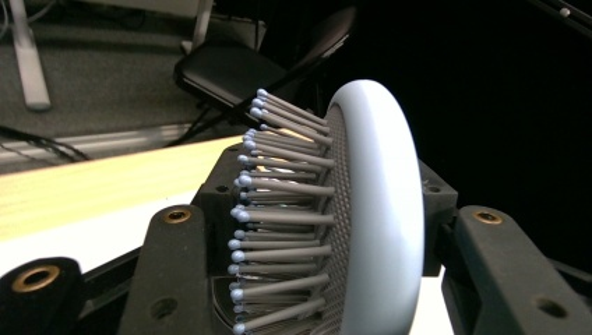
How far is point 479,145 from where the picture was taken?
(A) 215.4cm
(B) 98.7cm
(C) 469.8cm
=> (B)
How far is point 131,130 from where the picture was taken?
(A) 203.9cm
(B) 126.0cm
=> (B)
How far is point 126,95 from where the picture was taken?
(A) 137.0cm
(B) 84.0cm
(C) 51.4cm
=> (A)
